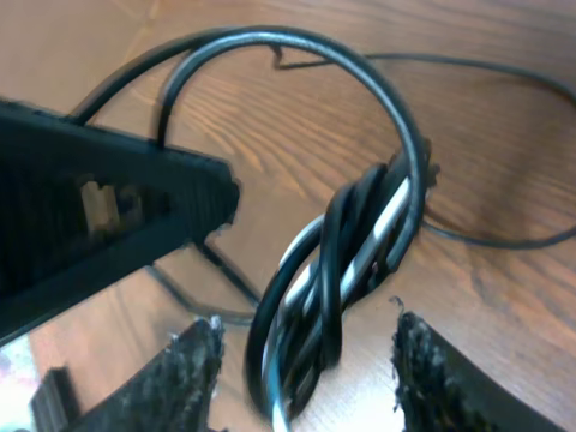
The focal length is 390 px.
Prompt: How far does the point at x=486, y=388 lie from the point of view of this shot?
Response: around 0.062 metres

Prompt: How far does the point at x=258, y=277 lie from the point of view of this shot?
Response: around 0.384 metres

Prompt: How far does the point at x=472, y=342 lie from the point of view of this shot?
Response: around 0.252 metres

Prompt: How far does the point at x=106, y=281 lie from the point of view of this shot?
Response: around 0.101 metres

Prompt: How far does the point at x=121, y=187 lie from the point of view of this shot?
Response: around 0.102 metres

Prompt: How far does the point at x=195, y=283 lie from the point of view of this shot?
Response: around 0.439 metres

